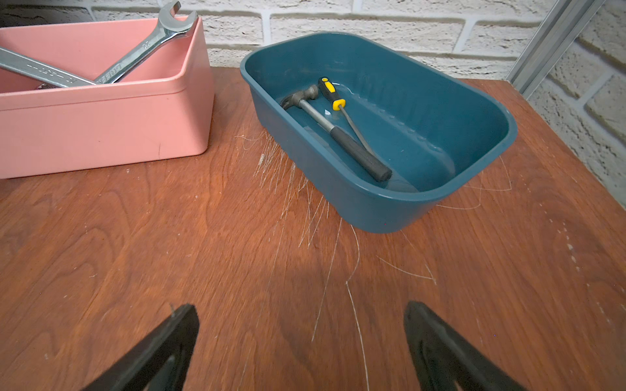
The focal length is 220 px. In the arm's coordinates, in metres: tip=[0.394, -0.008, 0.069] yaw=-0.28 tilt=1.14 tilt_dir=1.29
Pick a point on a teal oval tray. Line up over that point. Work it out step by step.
Teal oval tray: pixel (339, 192)
Where the gripper would land: (306, 339)
Offset right in the image ≈ 0.026 m
Offset up in the image ≈ 0.088 m
Image right, in the arm's axes = (cos(yaw), sin(yaw)) = (cos(-0.28), sin(-0.28)) = (0.961, -0.276)
Image up, in the arm's axes = (-sin(yaw), cos(yaw)) = (0.276, 0.961)
Move = offset right × image right + offset up × image up = 0.026 × (0.961, -0.276) + 0.088 × (0.276, 0.961) = (0.049, 0.077) m
Goal = tip + move = (0.394, -0.008) + (0.049, 0.077) = (0.443, 0.069) m
Distance to move = √(0.049² + 0.077²) = 0.091 m
Already lined up (within 0.02 m)? 0.091 ≥ 0.02, so no
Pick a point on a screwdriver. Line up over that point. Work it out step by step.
Screwdriver: pixel (331, 93)
Where the gripper would land: (306, 339)
Offset right in the image ≈ 0.033 m
Offset up in the image ≈ 0.262 m
Image right, in the arm's axes = (cos(yaw), sin(yaw)) = (cos(-0.28), sin(-0.28)) = (0.961, -0.276)
Image up, in the arm's axes = (-sin(yaw), cos(yaw)) = (0.276, 0.961)
Move = offset right × image right + offset up × image up = 0.033 × (0.961, -0.276) + 0.262 × (0.276, 0.961) = (0.104, 0.243) m
Goal = tip + move = (0.394, -0.008) + (0.104, 0.243) = (0.498, 0.235) m
Distance to move = √(0.104² + 0.243²) = 0.264 m
Already lined up (within 0.02 m)? 0.264 ≥ 0.02, so no
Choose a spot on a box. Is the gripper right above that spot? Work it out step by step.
Box: pixel (101, 128)
Where the gripper would land: (306, 339)
Offset right in the image ≈ -0.188 m
Offset up in the image ≈ 0.149 m
Image right, in the arm's axes = (cos(yaw), sin(yaw)) = (cos(-0.28), sin(-0.28)) = (0.961, -0.276)
Image up, in the arm's axes = (-sin(yaw), cos(yaw)) = (0.276, 0.961)
Move = offset right × image right + offset up × image up = -0.188 × (0.961, -0.276) + 0.149 × (0.276, 0.961) = (-0.140, 0.195) m
Goal = tip + move = (0.394, -0.008) + (-0.140, 0.195) = (0.254, 0.187) m
Distance to move = √((-0.140)² + 0.195²) = 0.240 m
Lined up (within 0.02 m)? 0.240 ≥ 0.02, so no
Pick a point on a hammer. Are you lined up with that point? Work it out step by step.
Hammer: pixel (335, 132)
Where the gripper would land: (306, 339)
Offset right in the image ≈ 0.033 m
Offset up in the image ≈ 0.185 m
Image right, in the arm's axes = (cos(yaw), sin(yaw)) = (cos(-0.28), sin(-0.28)) = (0.961, -0.276)
Image up, in the arm's axes = (-sin(yaw), cos(yaw)) = (0.276, 0.961)
Move = offset right × image right + offset up × image up = 0.033 × (0.961, -0.276) + 0.185 × (0.276, 0.961) = (0.083, 0.169) m
Goal = tip + move = (0.394, -0.008) + (0.083, 0.169) = (0.477, 0.161) m
Distance to move = √(0.083² + 0.169²) = 0.188 m
Lined up (within 0.02 m)? 0.188 ≥ 0.02, so no
